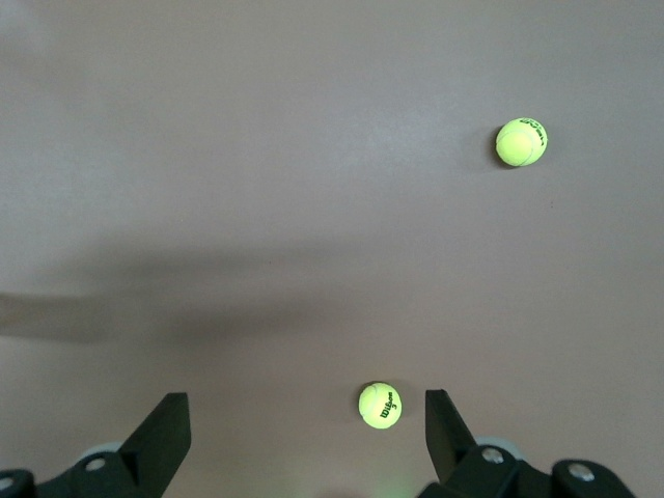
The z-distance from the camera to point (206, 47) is 58.8 cm.
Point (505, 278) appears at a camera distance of 63.7 cm.
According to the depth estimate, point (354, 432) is 68.7 cm from the camera.
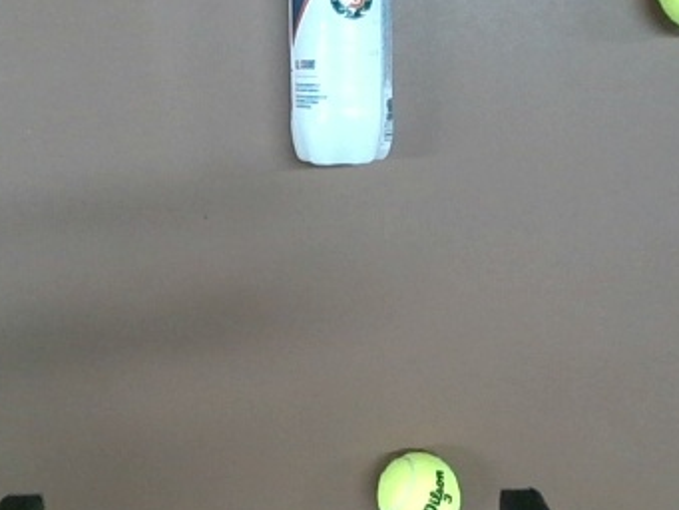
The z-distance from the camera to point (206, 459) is 67.0 cm.
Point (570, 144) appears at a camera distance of 60.8 cm.
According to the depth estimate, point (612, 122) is 60.3 cm from the camera.
